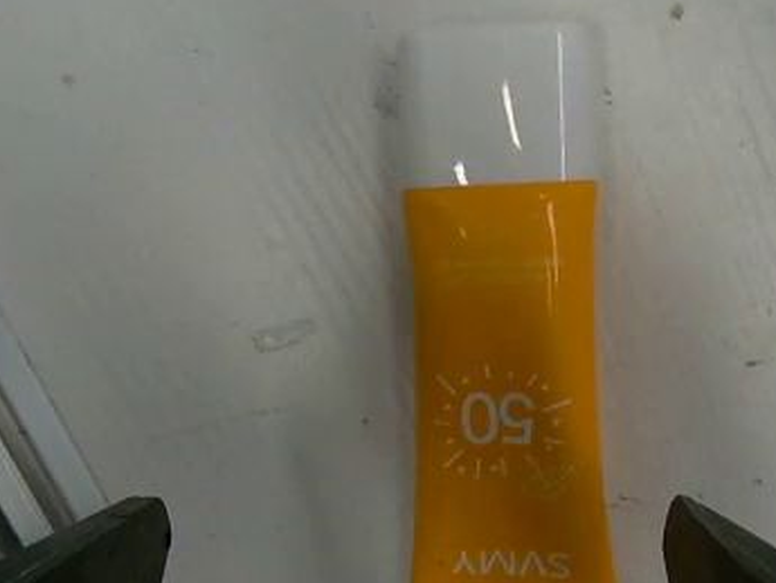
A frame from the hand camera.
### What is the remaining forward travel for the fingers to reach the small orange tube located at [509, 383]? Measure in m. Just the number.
0.028

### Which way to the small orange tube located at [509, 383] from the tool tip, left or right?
right

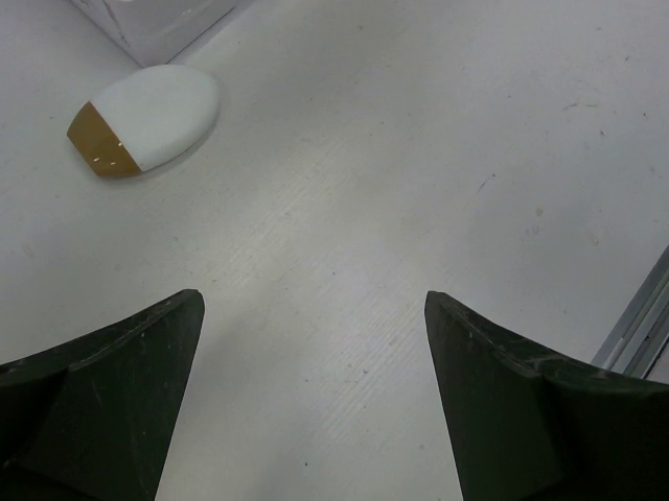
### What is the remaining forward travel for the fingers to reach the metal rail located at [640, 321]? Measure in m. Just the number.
0.087

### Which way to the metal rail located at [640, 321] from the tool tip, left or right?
right

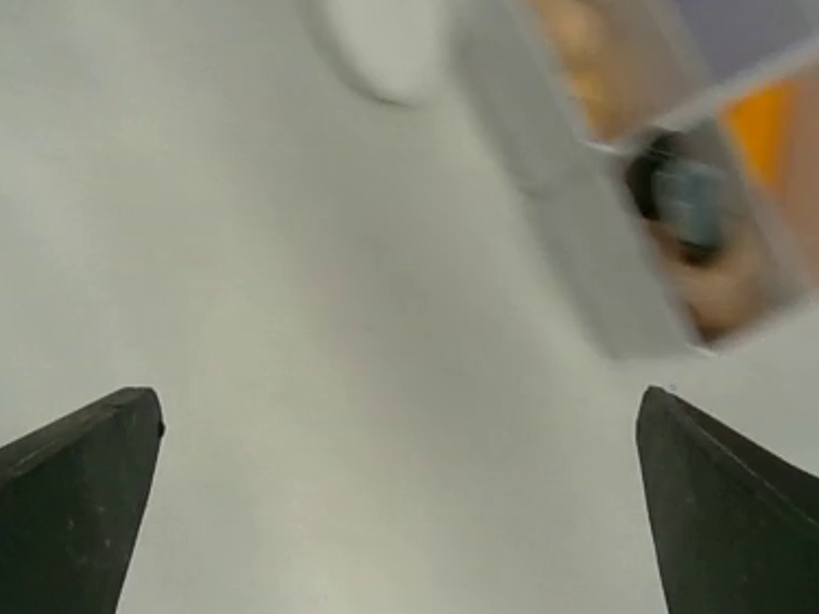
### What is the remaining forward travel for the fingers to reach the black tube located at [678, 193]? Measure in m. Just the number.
0.151

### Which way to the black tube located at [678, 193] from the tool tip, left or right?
right

